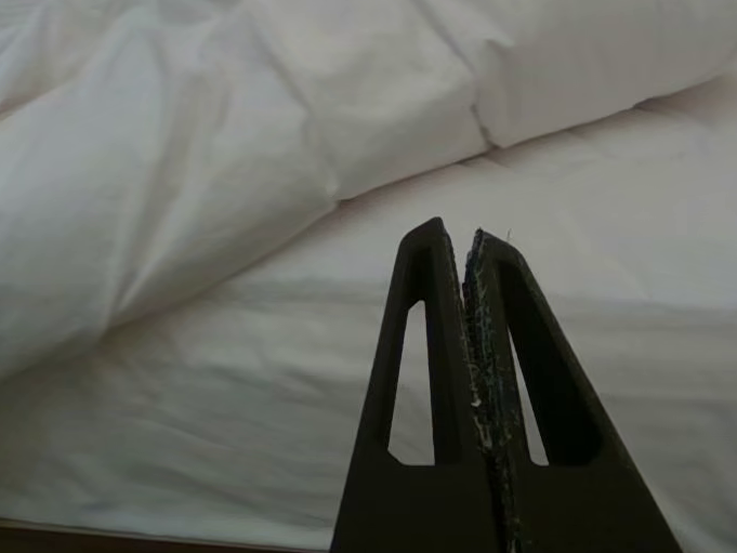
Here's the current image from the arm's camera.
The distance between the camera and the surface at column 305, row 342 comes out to forty-five centimetres.
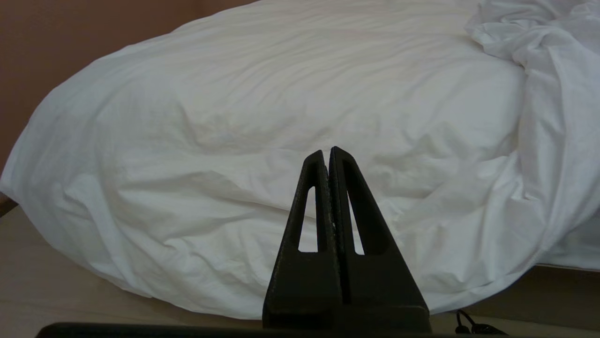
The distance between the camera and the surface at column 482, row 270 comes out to thirty-six centimetres.
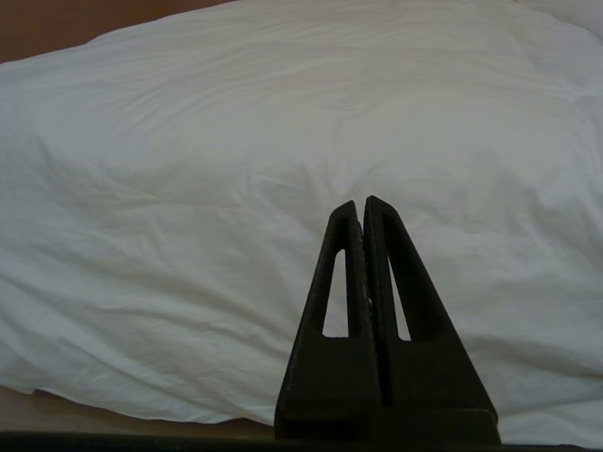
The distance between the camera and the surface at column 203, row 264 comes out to fifty-one centimetres.
